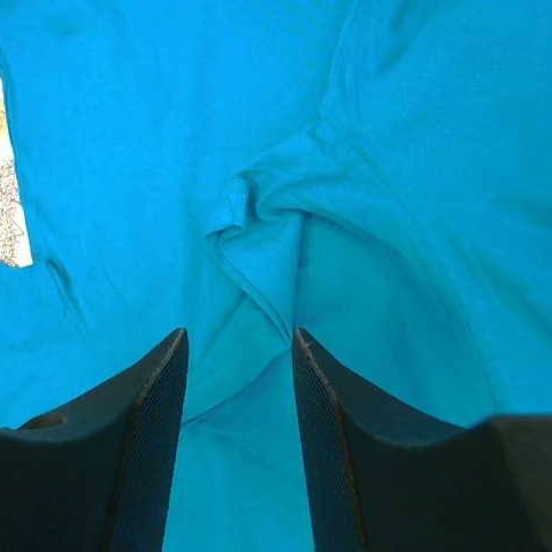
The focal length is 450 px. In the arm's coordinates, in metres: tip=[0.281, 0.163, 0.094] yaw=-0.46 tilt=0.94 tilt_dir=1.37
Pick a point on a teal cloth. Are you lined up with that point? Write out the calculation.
Teal cloth: at (418, 219)
Spot straight below the gripper: (286, 325)
Offset right in the picture ≈ 0.057 m
Offset up in the picture ≈ 0.049 m
Picture right, in the arm's axes = (cos(yaw), sin(yaw)) = (cos(-0.46), sin(-0.46)) = (0.896, -0.444)
Picture up, in the arm's axes = (-sin(yaw), cos(yaw)) = (0.444, 0.896)
Move = offset right × picture right + offset up × picture up = 0.057 × (0.896, -0.444) + 0.049 × (0.444, 0.896) = (0.073, 0.019) m
New position = tip + move = (0.281, 0.163) + (0.073, 0.019) = (0.354, 0.182) m
Distance to move = √(0.073² + 0.019²) = 0.075 m
Lined up (within 0.02 m)? 0.075 ≥ 0.02, so no
